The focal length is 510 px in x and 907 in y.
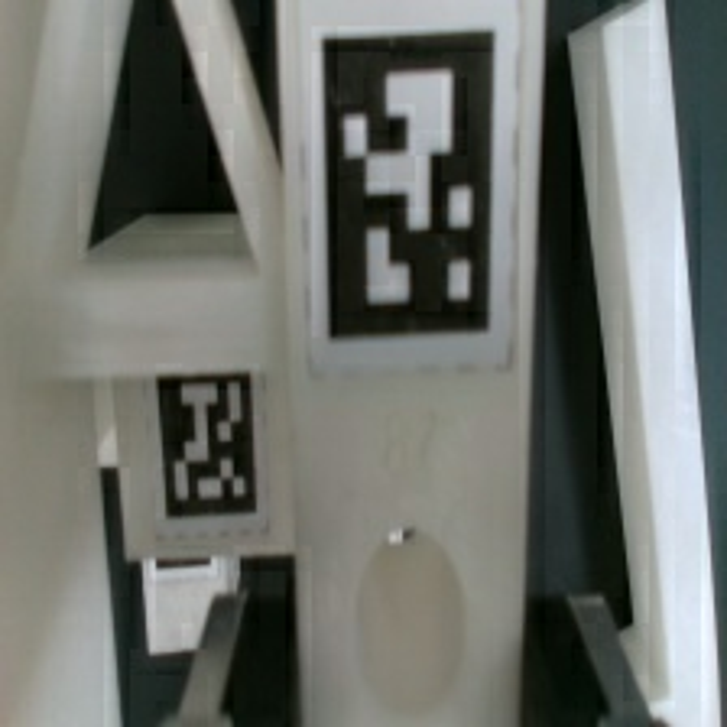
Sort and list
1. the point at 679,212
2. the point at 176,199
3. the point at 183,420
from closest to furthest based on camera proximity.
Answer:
1. the point at 183,420
2. the point at 679,212
3. the point at 176,199

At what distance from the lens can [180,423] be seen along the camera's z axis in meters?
0.10

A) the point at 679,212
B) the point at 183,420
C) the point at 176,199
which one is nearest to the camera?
the point at 183,420

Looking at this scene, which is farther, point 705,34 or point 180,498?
point 705,34

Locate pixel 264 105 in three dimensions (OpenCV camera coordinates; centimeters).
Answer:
(-4.0, -5.4, 19.7)

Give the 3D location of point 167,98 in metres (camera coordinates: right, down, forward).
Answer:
(-0.077, -0.055, 0.196)

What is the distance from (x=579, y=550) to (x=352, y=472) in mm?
191

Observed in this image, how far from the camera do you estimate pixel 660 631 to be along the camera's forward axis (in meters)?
0.21

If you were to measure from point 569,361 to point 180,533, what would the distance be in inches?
6.53

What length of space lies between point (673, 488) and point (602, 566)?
4.6 centimetres

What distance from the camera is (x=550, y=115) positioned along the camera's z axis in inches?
7.89

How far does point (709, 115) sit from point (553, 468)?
100 mm

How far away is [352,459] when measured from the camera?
0.232ft

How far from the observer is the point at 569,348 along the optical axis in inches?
8.50

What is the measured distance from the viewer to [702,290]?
0.21 m

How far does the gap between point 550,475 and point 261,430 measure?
158 mm

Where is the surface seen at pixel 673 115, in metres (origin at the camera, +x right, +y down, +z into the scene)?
(0.103, -0.046, 0.174)

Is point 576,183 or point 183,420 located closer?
point 183,420

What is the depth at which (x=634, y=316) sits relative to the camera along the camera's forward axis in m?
0.18

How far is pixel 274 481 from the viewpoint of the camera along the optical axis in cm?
10.8

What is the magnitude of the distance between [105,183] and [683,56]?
0.740ft

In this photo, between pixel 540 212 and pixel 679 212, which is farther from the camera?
pixel 540 212

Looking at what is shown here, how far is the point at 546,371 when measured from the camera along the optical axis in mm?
217
